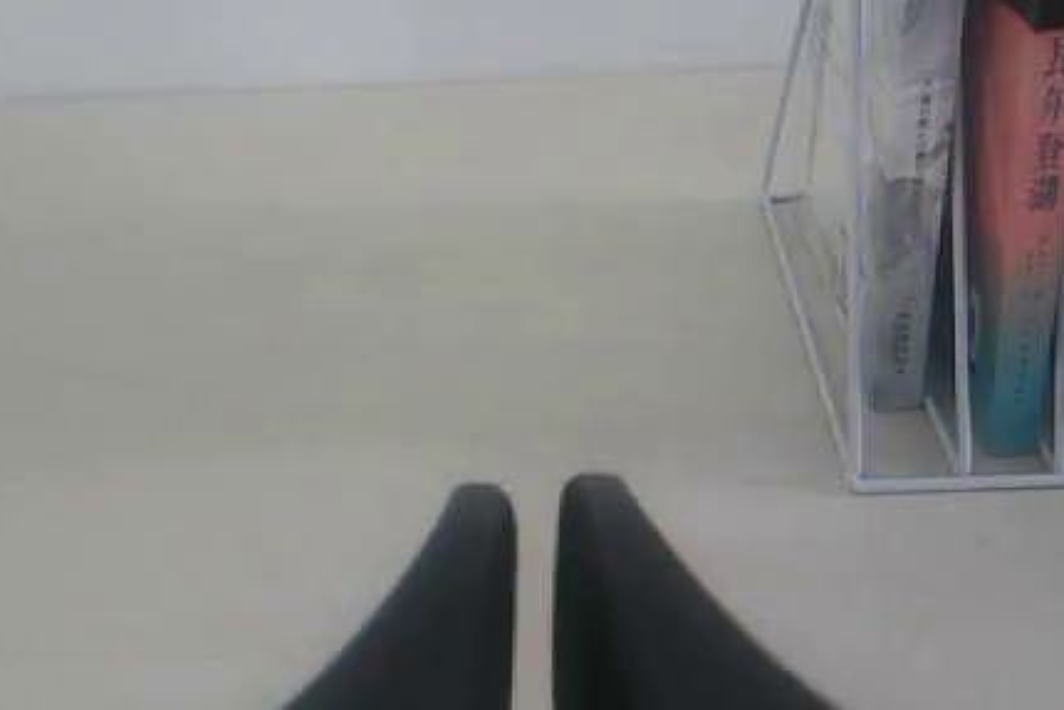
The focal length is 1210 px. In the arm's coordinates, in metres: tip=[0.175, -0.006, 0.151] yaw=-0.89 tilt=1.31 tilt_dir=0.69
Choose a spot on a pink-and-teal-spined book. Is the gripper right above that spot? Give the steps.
Pink-and-teal-spined book: pixel (1040, 107)
Where the gripper would land: below the picture
Gap right in the picture ≈ 0.134 m
Gap up in the picture ≈ 0.221 m
Picture right, in the arm's axes = (cos(yaw), sin(yaw)) = (cos(-0.89), sin(-0.89)) = (0.629, -0.777)
Picture up, in the arm's axes = (-sin(yaw), cos(yaw)) = (0.777, 0.629)
Move = gap right * picture right + gap up * picture up = 0.134 * (0.629, -0.777) + 0.221 * (0.777, 0.629) = (0.256, 0.035) m
New position = tip + move = (0.175, -0.006) + (0.256, 0.035) = (0.431, 0.029) m
Length of the move = sqrt(0.256^2 + 0.035^2) = 0.258 m
Lined up (within 0.02 m)? 0.258 >= 0.02, so no
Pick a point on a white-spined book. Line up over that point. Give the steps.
White-spined book: pixel (916, 82)
Where the gripper would land: below the picture
Gap right in the picture ≈ 0.108 m
Gap up in the picture ≈ 0.247 m
Picture right, in the arm's axes = (cos(yaw), sin(yaw)) = (cos(-0.89), sin(-0.89)) = (0.629, -0.777)
Picture up, in the arm's axes = (-sin(yaw), cos(yaw)) = (0.777, 0.629)
Move = gap right * picture right + gap up * picture up = 0.108 * (0.629, -0.777) + 0.247 * (0.777, 0.629) = (0.260, 0.071) m
New position = tip + move = (0.175, -0.006) + (0.260, 0.071) = (0.435, 0.065) m
Length of the move = sqrt(0.260^2 + 0.071^2) = 0.270 m
Already lined up (within 0.02 m)? 0.270 >= 0.02, so no
